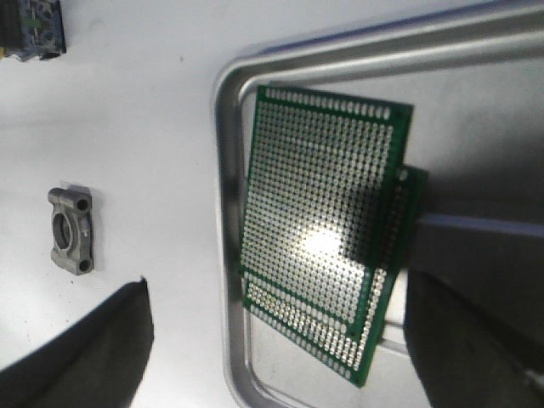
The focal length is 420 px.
How far apart sideways are the gripper tips and the silver-grey tray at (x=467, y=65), and in what direction?
[A] right 5.0 centimetres
[B] left 5.0 centimetres
A

Would you say the end effector should go up or down, in its camera view, to point directly at the silver-grey tray?
[A] down
[B] up
B

Give the along-axis distance from the fingertip plane to the silver-grey tray.
[A] 3.7 centimetres
[B] 2.2 centimetres
B

